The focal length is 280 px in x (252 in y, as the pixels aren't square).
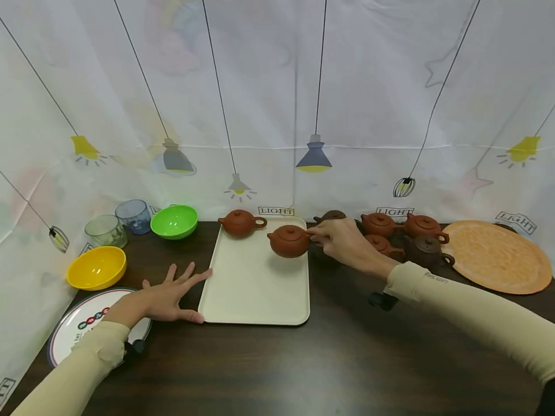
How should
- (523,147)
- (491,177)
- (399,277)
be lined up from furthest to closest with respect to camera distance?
(491,177) → (523,147) → (399,277)

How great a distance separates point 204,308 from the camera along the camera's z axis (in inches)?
22.13

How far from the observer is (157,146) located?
24.15 inches

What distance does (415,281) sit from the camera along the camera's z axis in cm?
38.7

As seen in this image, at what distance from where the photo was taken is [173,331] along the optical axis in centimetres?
54.5

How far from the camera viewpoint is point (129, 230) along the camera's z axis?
2.522 ft

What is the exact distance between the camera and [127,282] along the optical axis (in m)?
0.641

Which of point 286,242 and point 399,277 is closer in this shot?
point 399,277

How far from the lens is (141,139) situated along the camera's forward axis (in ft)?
1.957

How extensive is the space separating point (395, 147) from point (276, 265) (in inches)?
14.54

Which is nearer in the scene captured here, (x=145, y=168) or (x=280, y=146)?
(x=280, y=146)

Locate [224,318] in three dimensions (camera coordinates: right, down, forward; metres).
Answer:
(-0.102, 0.234, 0.544)

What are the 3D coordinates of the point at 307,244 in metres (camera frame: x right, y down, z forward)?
(0.058, 0.081, 0.559)

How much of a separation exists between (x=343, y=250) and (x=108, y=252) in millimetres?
528

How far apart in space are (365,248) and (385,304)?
0.102 meters

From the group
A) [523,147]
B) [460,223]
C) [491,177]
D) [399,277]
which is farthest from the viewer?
[460,223]

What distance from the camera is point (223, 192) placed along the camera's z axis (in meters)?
0.695

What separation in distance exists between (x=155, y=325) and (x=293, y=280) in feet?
0.946

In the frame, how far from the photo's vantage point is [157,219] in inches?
28.95

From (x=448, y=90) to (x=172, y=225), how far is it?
2.196 ft

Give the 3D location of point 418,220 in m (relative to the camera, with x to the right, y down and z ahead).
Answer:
(0.323, 0.031, 0.647)

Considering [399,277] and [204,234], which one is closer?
[399,277]

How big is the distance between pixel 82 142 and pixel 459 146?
2.520 ft
